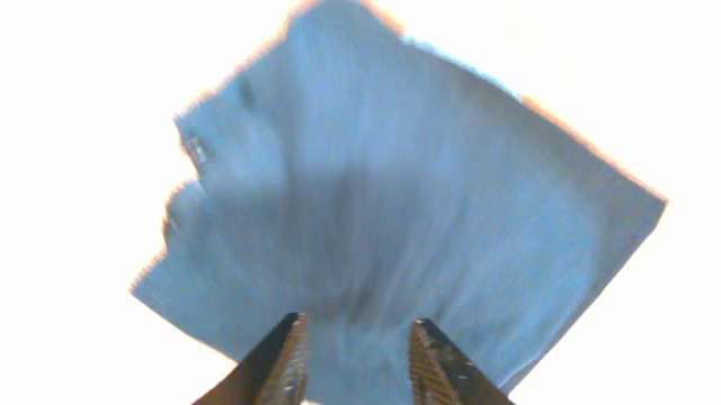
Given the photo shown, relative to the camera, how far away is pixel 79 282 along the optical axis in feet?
0.946

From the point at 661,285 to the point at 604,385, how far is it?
90mm

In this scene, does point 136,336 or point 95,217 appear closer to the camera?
point 136,336

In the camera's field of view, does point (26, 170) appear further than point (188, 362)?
Yes

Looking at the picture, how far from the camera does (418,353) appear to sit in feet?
0.287

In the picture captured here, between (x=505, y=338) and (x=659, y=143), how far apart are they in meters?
0.225

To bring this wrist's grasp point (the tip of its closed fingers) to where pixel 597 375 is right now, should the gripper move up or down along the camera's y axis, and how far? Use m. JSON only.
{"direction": "down", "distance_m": 0.087}

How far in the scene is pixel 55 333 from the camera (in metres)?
0.275

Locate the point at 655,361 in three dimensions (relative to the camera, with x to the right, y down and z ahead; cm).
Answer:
(20.7, 11.2, 25.6)

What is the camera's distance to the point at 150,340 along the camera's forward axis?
271mm

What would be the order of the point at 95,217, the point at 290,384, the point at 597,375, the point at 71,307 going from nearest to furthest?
1. the point at 290,384
2. the point at 597,375
3. the point at 71,307
4. the point at 95,217

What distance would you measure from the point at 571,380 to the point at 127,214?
0.366 m

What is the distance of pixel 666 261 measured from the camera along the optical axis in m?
0.279

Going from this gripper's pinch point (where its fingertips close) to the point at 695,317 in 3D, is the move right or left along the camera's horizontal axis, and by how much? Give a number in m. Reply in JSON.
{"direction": "right", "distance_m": 0.245}

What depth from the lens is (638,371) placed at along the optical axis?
0.254 metres

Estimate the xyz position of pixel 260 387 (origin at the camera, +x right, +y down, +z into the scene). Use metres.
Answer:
(-0.017, 0.030, 0.060)

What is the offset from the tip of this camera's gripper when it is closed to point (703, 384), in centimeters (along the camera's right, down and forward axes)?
(23.6, 9.1, 15.5)

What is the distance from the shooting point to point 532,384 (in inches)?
9.96

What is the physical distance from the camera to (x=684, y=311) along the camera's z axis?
0.875 feet

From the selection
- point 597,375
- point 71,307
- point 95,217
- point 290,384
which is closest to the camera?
point 290,384

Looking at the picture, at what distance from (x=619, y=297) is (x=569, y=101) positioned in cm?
17.4

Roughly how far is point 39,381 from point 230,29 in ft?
1.060

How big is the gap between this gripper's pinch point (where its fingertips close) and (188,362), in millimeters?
227

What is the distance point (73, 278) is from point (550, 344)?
0.368m

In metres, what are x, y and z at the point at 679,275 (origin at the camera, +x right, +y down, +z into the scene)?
(0.242, 0.054, 0.276)

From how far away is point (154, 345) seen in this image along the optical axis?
27.0cm
